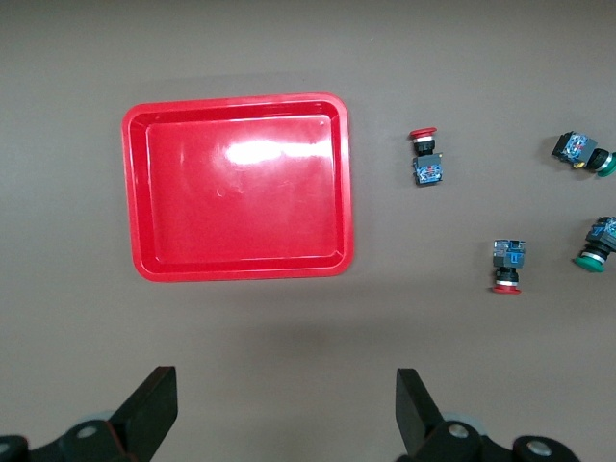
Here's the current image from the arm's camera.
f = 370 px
Query: Fingertips to the red tray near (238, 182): how far? No need to be exact. Use a full sentence.
Result: The gap between the jaw tips and the red tray is about 44 cm.
